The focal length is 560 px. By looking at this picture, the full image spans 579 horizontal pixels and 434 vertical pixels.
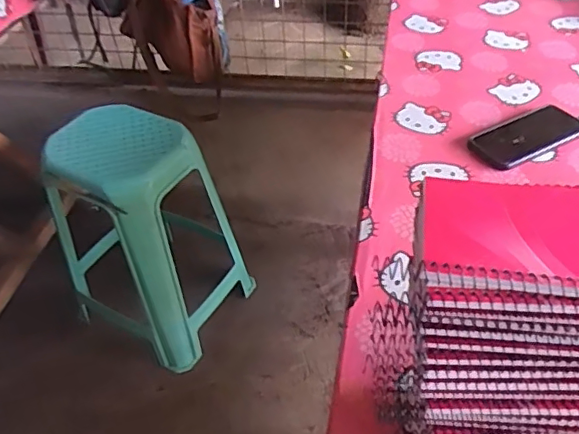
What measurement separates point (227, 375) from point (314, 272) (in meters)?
0.429

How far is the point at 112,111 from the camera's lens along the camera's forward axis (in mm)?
1406

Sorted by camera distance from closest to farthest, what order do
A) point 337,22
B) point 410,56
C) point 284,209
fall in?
point 410,56
point 337,22
point 284,209

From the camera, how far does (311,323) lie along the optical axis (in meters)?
1.654

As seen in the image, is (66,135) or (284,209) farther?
(284,209)

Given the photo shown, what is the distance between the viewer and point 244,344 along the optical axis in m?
1.608

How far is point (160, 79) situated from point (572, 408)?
60.53 inches

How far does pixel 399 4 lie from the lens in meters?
1.138

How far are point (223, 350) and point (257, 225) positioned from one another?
18.75 inches

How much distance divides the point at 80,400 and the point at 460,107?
50.48 inches

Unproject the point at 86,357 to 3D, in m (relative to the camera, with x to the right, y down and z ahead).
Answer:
(-0.581, 0.402, 1.616)

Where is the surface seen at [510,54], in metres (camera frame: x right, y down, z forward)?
(0.391, -0.288, 0.992)

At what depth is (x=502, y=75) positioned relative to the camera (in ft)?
3.073

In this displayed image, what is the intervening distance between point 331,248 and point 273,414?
23.49 inches

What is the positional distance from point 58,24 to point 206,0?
19.87 inches

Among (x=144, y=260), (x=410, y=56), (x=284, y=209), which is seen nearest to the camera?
(x=410, y=56)

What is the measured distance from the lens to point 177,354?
5.087 feet

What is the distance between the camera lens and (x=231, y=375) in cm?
153.7

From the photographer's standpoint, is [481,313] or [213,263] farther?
[213,263]

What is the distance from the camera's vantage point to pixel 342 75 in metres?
1.616

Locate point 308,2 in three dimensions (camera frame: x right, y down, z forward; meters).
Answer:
(0.049, -0.555, 1.454)

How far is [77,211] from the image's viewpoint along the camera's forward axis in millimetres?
1920

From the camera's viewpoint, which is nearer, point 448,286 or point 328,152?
point 448,286
